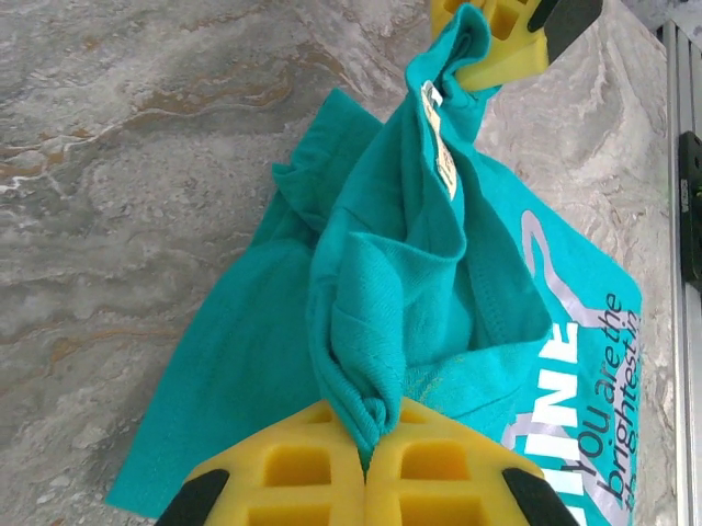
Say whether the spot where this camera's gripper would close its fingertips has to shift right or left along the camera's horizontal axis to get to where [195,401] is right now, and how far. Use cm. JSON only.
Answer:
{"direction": "left", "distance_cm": 6.3}

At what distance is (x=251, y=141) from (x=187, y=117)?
32 mm

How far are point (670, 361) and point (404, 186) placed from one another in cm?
34.0

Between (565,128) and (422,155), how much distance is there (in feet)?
1.024

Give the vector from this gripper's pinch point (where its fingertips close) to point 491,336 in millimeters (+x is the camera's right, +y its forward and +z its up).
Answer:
(40, 39, 12)

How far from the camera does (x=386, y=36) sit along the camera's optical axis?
295mm

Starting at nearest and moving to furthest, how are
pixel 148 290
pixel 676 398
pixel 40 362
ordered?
pixel 40 362 → pixel 148 290 → pixel 676 398

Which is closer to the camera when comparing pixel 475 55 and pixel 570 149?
pixel 475 55

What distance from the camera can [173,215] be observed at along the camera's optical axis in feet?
0.630

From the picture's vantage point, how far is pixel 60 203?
0.565 feet

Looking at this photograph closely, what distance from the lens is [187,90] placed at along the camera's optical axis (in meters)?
0.213

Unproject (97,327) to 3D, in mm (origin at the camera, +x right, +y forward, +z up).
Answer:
(-101, 166, -25)

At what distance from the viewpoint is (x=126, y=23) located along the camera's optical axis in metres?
0.208

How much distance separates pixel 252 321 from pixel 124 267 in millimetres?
57

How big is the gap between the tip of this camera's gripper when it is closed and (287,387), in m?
0.084

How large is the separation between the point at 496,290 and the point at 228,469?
10.3cm

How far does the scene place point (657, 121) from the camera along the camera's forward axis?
46.7 cm

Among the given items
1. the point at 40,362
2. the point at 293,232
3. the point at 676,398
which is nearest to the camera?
the point at 40,362

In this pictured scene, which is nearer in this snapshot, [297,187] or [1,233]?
[1,233]

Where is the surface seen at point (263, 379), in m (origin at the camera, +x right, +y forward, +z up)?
(-0.037, 0.173, -0.047)

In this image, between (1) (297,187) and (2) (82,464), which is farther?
(1) (297,187)

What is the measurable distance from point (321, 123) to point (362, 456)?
204mm

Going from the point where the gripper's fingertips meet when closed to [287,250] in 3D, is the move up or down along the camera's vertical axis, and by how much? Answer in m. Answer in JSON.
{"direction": "up", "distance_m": 0.041}

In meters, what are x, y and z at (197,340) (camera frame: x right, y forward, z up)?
(-0.064, 0.174, -0.031)

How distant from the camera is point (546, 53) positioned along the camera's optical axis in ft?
0.550

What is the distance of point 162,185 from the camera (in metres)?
0.194

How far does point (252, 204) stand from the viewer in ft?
0.695
